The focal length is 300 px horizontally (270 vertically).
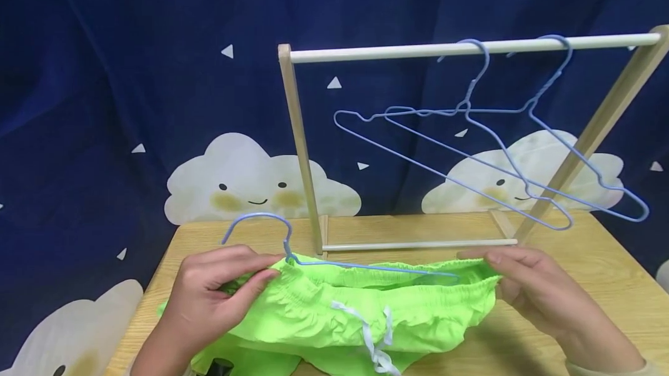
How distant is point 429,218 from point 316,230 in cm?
30.0

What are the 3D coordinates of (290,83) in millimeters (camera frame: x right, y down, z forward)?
(-53, -138, 355)

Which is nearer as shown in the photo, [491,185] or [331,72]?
[331,72]

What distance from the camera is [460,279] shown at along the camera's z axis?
1.234ft

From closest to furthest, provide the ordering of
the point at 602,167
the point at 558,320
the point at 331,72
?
the point at 558,320 → the point at 331,72 → the point at 602,167

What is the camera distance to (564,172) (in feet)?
1.618

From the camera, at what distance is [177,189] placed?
2.094 ft

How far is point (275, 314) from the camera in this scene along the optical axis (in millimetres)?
338

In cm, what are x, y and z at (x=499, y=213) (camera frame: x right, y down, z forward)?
(38.9, 6.7, 71.1)

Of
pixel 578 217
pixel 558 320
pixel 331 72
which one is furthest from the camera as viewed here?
pixel 578 217

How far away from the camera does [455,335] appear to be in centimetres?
35.3

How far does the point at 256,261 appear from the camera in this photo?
1.001 ft

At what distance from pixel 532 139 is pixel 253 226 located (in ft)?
2.075

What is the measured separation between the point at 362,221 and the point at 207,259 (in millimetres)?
470

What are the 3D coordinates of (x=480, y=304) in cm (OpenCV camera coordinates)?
(17.0, 15.1, 35.1)

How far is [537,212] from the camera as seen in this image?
0.571 meters

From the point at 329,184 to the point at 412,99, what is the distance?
26.5 centimetres

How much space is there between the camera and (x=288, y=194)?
2.200 ft

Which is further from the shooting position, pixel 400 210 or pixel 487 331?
pixel 400 210

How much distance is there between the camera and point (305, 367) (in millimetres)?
473

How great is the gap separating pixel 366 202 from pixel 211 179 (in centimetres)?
35.0

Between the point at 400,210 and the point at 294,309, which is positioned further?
the point at 400,210

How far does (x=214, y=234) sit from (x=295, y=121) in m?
0.430
